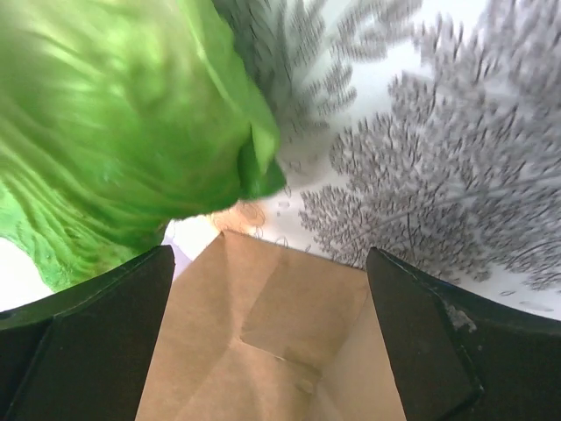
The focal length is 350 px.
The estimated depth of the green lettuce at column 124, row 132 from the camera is 10.2 cm.
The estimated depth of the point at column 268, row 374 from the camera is 15.2 cm.
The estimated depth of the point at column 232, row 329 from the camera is 17.5 cm.
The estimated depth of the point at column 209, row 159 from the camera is 11.0 cm.
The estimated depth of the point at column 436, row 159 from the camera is 10.9 cm.
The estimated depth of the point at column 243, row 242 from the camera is 22.4 cm.
